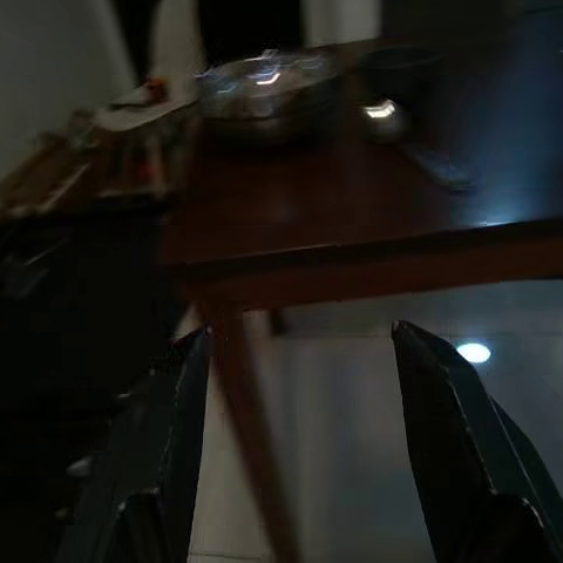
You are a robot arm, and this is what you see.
- Can the hand, opened 8 inches, get around the steel bowl at (273,99)?
- Yes.
- Quick one: depth of the steel bowl at (273,99)? Spell it out.
- Twenty inches.
